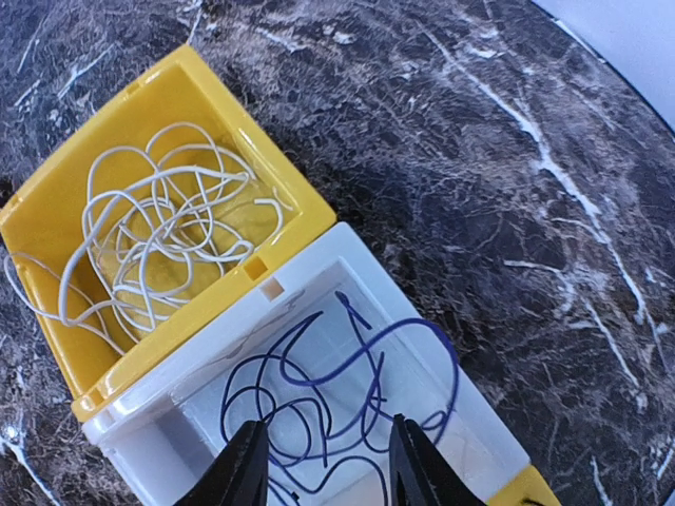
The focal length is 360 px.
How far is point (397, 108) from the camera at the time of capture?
221 millimetres

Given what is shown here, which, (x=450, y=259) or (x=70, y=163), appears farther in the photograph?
(x=450, y=259)

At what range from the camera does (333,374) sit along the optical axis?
0.187 meters

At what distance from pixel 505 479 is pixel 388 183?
168mm

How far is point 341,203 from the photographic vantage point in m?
0.211

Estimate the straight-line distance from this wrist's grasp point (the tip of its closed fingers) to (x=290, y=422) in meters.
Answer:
0.105

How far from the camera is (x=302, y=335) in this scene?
0.642 ft

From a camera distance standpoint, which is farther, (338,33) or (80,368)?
(338,33)

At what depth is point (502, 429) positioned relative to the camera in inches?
4.40

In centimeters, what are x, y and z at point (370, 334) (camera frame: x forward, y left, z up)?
(19.4, -2.4, -4.4)

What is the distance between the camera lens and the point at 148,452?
163 millimetres

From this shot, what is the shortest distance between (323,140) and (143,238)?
0.427 feet

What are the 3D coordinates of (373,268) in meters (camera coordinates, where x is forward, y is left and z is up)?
(0.124, -0.016, -0.005)

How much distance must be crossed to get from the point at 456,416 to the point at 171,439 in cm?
16.8

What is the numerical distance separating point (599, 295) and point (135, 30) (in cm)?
42.5

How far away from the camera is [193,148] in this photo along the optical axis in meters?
0.193

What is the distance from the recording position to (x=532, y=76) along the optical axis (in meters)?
0.223

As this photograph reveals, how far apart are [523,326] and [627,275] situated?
9.7cm

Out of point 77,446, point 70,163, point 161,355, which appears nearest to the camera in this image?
point 161,355

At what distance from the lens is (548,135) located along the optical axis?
0.701ft

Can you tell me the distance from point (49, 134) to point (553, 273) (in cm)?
40.1

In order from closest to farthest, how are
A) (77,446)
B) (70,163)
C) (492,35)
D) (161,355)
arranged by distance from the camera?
(161,355) → (70,163) → (77,446) → (492,35)

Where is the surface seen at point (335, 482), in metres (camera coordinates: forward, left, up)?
(0.179, -0.005, -0.131)

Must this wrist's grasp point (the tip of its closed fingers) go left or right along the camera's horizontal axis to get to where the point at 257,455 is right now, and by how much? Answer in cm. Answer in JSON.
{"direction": "left", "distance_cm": 1.9}

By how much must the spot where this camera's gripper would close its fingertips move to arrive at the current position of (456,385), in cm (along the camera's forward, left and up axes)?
(2.1, -4.4, 0.6)

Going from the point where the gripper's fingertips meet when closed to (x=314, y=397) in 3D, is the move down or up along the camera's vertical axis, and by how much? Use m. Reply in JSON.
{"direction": "down", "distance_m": 0.028}

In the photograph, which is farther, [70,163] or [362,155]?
[362,155]
